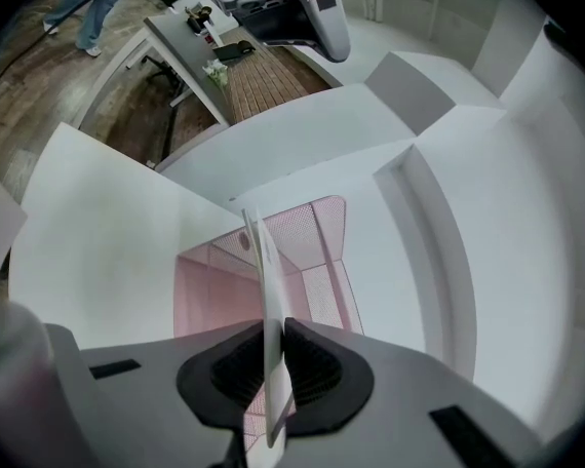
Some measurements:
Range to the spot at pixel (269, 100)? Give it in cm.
90.5cm
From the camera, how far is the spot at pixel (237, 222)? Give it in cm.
52.3cm
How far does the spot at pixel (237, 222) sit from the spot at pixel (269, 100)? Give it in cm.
98.8cm
